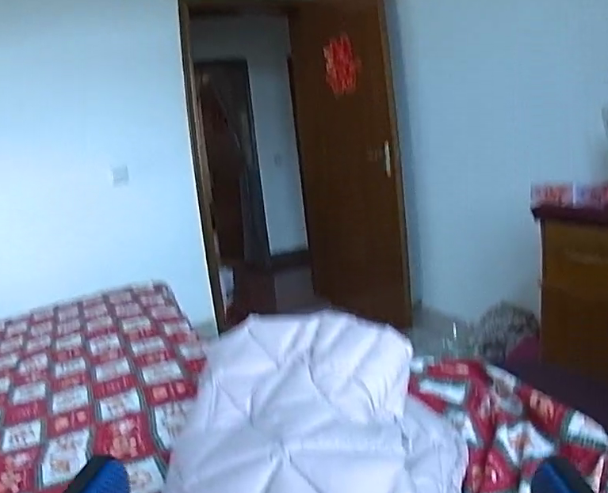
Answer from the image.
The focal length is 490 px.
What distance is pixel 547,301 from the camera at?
Its depth is about 1.128 metres.
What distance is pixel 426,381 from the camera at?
Its depth is about 0.635 metres.
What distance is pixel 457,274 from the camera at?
Its depth is about 2.198 metres.
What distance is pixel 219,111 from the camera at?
Its depth is about 3.573 metres.
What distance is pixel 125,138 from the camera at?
Its depth is about 2.296 metres.
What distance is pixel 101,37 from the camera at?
Its depth is about 2.173 metres.
